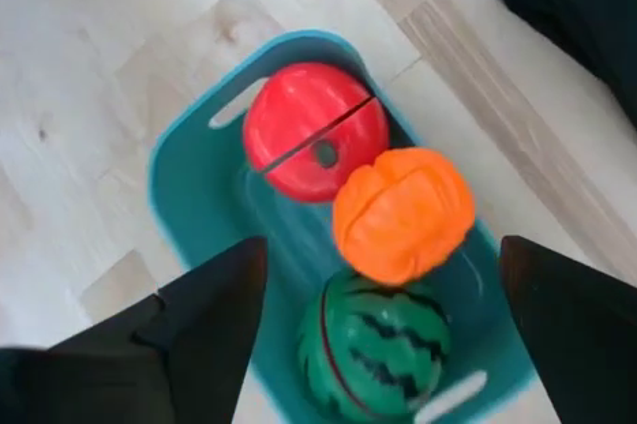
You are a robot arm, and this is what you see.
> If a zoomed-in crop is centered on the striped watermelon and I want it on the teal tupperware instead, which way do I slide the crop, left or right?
left
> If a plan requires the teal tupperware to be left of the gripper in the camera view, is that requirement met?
yes
